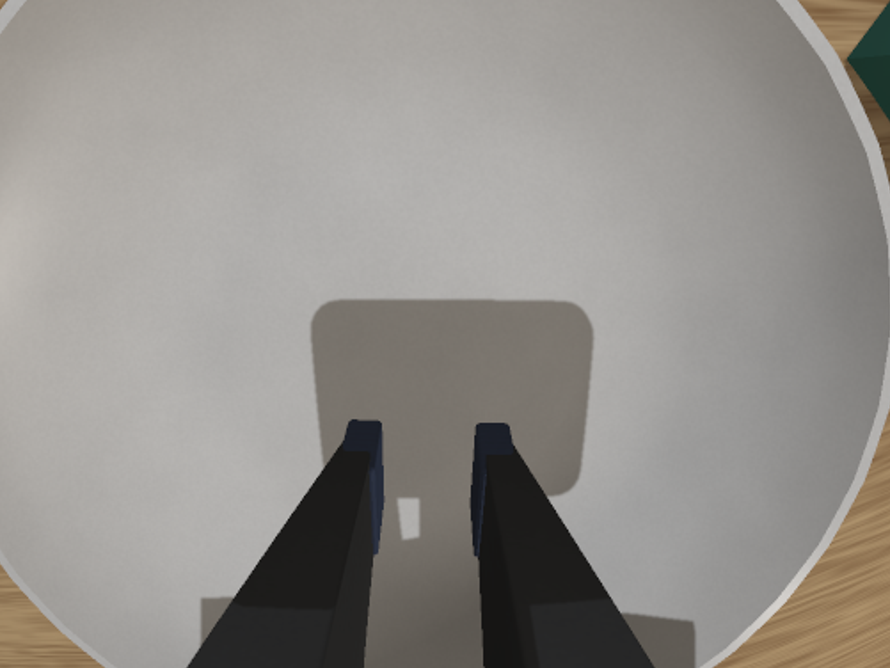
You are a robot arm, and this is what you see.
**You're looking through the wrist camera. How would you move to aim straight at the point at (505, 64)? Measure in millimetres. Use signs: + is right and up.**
+13, +65

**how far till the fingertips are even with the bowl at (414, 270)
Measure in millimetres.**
18

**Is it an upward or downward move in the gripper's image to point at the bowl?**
up

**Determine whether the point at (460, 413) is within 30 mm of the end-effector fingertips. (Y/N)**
Y

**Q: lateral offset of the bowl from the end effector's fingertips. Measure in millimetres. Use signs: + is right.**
-2

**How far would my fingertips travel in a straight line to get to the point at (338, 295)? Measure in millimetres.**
34

